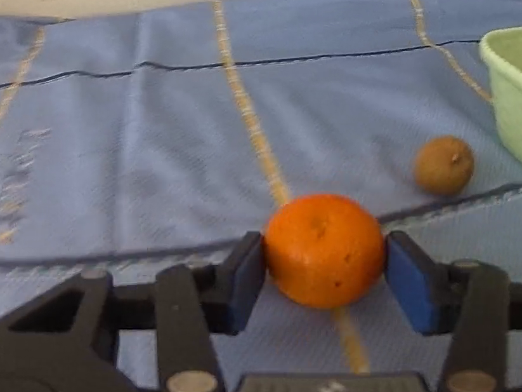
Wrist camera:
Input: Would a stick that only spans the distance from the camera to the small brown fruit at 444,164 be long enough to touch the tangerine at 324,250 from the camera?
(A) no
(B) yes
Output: B
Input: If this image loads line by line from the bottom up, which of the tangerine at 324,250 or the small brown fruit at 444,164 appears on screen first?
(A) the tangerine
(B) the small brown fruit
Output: A
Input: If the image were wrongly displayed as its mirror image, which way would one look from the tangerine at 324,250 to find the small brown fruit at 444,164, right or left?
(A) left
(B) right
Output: A
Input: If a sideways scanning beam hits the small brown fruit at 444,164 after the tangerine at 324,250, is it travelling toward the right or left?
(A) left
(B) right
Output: B
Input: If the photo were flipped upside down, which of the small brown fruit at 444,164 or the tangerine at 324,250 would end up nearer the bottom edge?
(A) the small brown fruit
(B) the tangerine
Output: A
